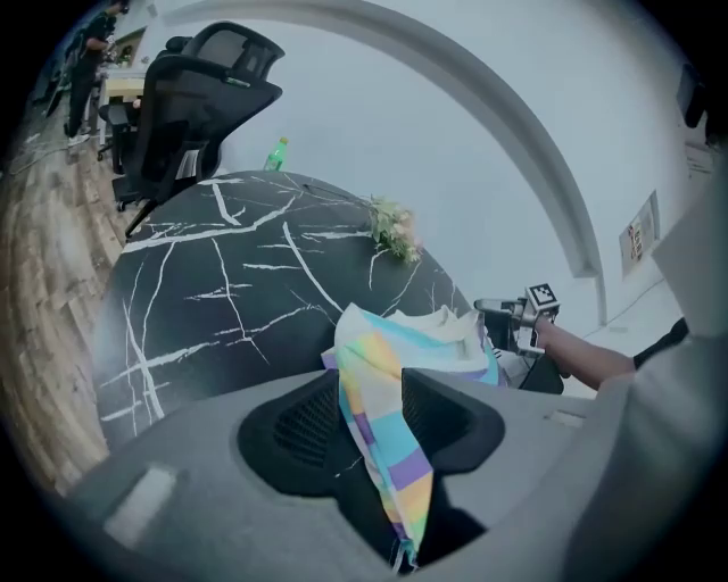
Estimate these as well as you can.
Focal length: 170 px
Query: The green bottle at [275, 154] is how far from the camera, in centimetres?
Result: 50.4 cm
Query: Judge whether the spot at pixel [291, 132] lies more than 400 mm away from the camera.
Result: yes
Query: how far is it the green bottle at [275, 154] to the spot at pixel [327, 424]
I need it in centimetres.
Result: 78.2 cm
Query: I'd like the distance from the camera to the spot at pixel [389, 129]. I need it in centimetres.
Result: 63.6 cm
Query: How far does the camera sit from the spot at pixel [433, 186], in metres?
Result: 0.742 m
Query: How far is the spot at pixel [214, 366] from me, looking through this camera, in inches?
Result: 3.5 in
